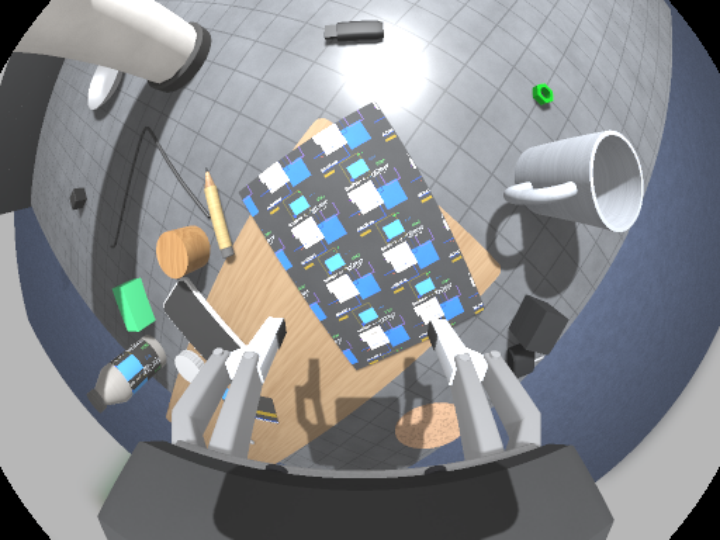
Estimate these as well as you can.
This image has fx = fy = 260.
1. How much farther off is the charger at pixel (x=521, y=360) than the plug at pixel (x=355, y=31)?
~65 mm
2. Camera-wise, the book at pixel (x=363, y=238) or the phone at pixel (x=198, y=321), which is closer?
The book
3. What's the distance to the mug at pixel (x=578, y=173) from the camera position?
~107 mm
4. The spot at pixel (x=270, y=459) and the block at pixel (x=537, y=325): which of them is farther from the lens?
The spot at pixel (x=270, y=459)
